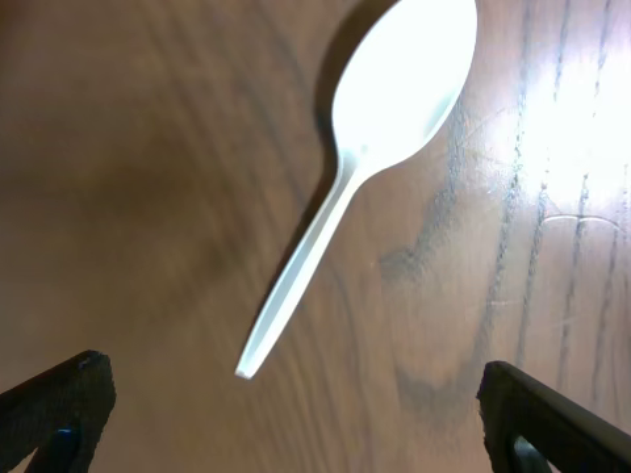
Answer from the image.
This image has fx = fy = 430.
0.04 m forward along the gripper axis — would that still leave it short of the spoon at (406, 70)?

yep

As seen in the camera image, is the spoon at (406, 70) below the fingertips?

nope

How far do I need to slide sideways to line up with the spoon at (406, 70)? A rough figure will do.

right 4 cm

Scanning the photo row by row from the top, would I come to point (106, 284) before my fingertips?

yep

